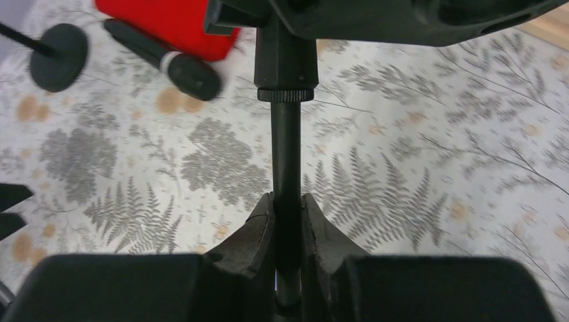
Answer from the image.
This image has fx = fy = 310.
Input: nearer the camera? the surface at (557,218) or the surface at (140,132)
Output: The surface at (557,218).
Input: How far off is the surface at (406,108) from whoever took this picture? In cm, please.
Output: Roughly 30.5 centimetres.
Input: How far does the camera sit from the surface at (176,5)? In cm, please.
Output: 40.6 centimetres.
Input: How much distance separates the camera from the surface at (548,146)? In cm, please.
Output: 26.0 centimetres from the camera.
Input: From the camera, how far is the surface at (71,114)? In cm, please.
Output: It's about 46.4 centimetres away.
